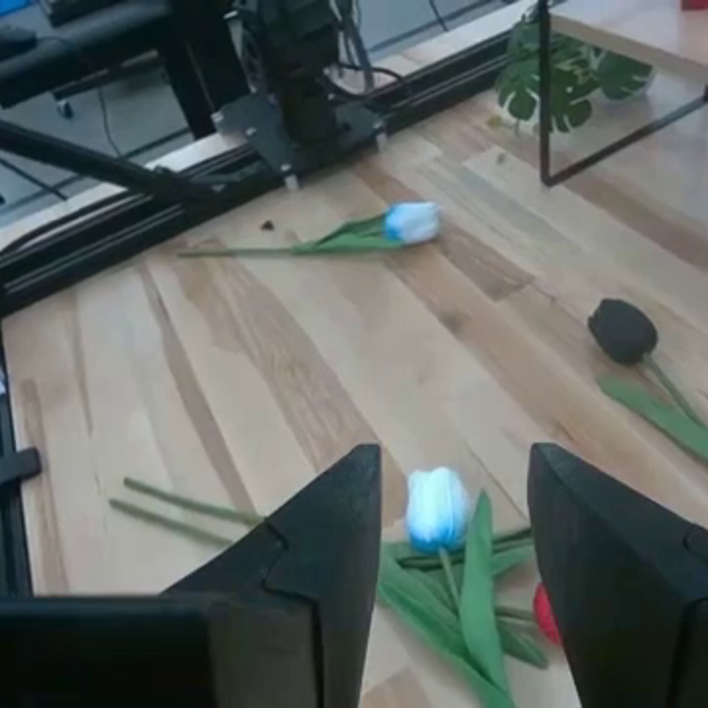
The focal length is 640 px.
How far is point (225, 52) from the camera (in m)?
1.118
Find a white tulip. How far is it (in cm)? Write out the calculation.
Location: (413, 217)
Opposite edges: (384, 224), (439, 224)
Size in pixels = 439 − 384 = 55 px
Real size ≈ 4.6 cm
Depth = focal length × real size ÷ size in pixels = 640 × 4.6 ÷ 55 = 53.5 cm
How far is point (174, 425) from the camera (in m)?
0.464
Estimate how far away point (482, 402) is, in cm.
42.1
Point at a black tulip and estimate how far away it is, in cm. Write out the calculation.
Location: (622, 331)
Opposite edges: (598, 306), (646, 353)
Size in pixels = √((646 − 598)² + (353 − 306)²) = 67 px
Real size ≈ 4.2 cm
Depth = focal length × real size ÷ size in pixels = 640 × 4.2 ÷ 67 = 40.1 cm
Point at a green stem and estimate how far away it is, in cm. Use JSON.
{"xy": [221, 512], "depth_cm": 40.4}
